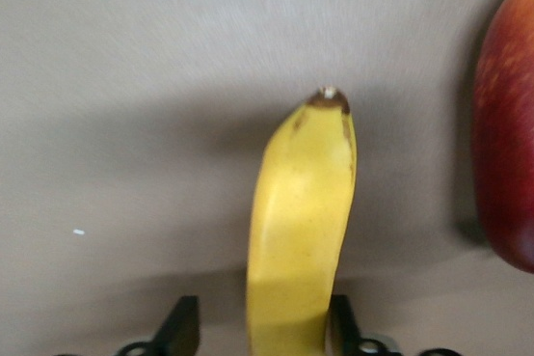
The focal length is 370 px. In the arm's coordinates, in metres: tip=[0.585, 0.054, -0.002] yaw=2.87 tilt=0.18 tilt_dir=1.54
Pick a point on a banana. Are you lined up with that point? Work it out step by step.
Banana: at (300, 227)
Where the gripper would land: (264, 314)
Error right in the picture: about 0.014 m
Error up in the picture: about 0.052 m
Picture right, in the arm's axes = (cos(yaw), sin(yaw)) = (cos(2.87), sin(2.87)) = (-0.963, 0.268)
Picture up, in the arm's axes = (-sin(yaw), cos(yaw)) = (-0.268, -0.963)
Move = error right * picture right + error up * picture up = 0.014 * (-0.963, 0.268) + 0.052 * (-0.268, -0.963) = (-0.027, -0.046) m
Target = tip + move = (0.585, 0.054) + (-0.027, -0.046) = (0.558, 0.008) m
Length of the move = sqrt((-0.027)^2 + (-0.046)^2) = 0.053 m
Lined up (within 0.02 m)? 0.053 >= 0.02, so no
